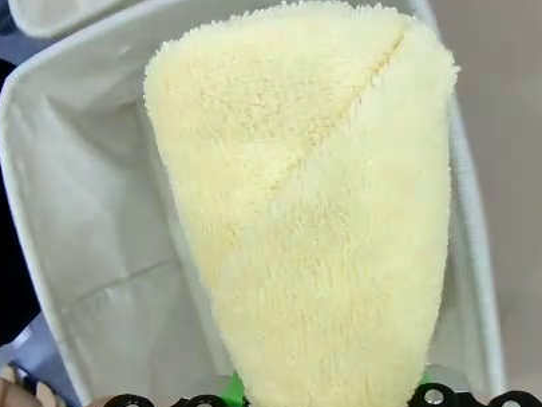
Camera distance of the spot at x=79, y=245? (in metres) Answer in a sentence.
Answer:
In camera coordinates, the spot at x=79, y=245 has a depth of 0.280 metres.
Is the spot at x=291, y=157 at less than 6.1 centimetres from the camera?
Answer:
No.
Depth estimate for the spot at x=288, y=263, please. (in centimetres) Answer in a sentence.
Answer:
The distance between the lens and the spot at x=288, y=263 is 9.7 centimetres.
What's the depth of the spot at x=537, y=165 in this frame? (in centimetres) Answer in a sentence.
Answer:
The estimated depth of the spot at x=537, y=165 from the camera is 28.5 centimetres.
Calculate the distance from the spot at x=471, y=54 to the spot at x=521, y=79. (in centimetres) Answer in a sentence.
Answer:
The actual distance between the spot at x=471, y=54 and the spot at x=521, y=79 is close to 3.7 centimetres.
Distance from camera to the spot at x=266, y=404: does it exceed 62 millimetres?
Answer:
Yes.
